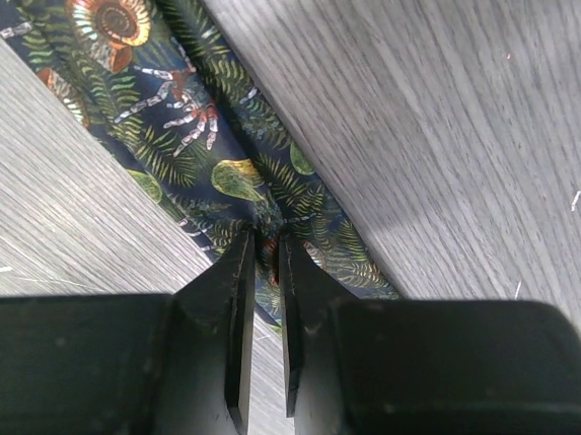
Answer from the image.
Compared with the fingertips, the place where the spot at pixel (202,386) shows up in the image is lower.
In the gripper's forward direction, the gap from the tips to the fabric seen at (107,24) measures 2.0 centimeters.
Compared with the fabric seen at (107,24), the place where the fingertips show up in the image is lower.
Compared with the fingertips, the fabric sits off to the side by 4.2 centimeters left.
